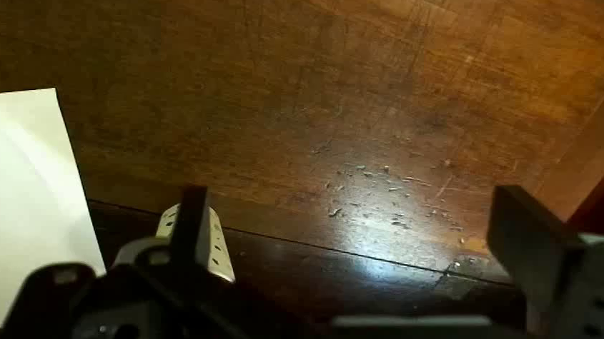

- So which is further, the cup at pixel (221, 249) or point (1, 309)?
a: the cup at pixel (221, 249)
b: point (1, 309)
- b: point (1, 309)
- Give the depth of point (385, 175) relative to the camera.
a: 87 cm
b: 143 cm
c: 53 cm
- c: 53 cm
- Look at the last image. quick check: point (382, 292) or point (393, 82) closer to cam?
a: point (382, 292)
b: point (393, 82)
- b: point (393, 82)
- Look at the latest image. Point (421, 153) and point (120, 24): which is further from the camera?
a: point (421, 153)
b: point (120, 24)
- a: point (421, 153)
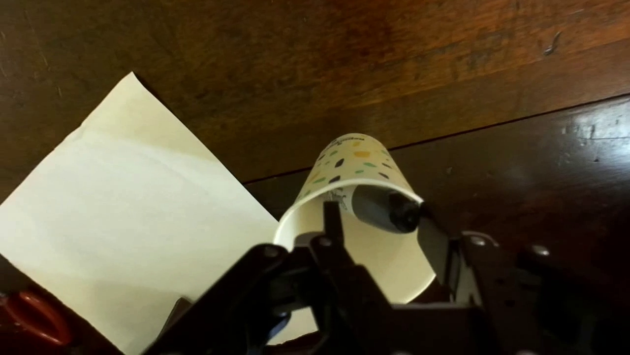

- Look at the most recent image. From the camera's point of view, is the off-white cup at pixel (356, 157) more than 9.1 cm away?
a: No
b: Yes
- b: Yes
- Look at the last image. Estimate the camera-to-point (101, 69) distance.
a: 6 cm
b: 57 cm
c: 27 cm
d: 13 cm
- c: 27 cm
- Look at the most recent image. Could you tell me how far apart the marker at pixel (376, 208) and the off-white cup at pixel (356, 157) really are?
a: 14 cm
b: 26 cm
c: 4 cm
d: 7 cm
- c: 4 cm
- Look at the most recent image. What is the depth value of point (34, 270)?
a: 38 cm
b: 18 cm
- a: 38 cm
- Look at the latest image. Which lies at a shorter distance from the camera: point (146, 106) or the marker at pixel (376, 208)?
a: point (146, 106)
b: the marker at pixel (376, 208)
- b: the marker at pixel (376, 208)
